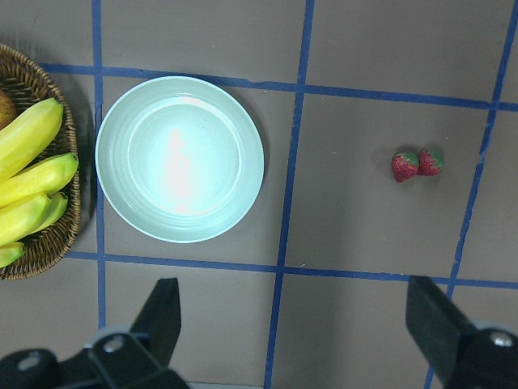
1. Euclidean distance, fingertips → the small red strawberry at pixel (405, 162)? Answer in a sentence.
The distance from the fingertips to the small red strawberry at pixel (405, 162) is 340 millimetres.
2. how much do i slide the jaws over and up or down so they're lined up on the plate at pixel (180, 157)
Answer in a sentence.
Lining the jaws up with the plate at pixel (180, 157) requires a translation of 122 millimetres to the left and 19 millimetres up.
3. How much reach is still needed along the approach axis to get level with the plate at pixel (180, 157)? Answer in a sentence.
Moving straight along its axis, the tool tip reaches the level of the plate at pixel (180, 157) after 310 millimetres.
